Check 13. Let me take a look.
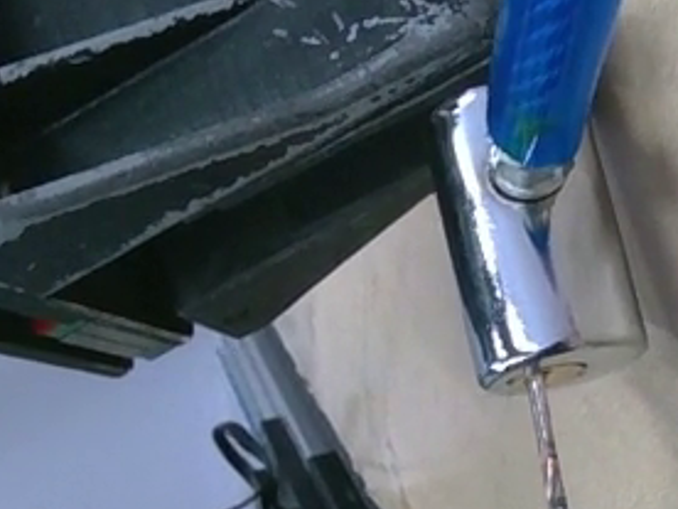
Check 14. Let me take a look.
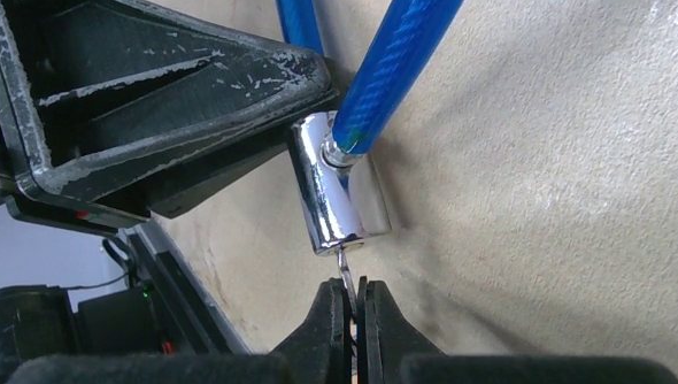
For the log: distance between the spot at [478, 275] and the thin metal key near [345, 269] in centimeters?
~3.9 cm
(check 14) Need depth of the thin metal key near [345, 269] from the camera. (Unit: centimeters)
The depth is 15.0 cm.
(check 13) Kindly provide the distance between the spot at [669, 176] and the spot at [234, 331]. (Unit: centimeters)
I get 9.0 cm.
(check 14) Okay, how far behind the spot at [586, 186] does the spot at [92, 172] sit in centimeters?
It's 2.7 cm farther away.
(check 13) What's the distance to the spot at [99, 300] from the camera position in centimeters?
The spot at [99, 300] sits about 18.0 cm away.
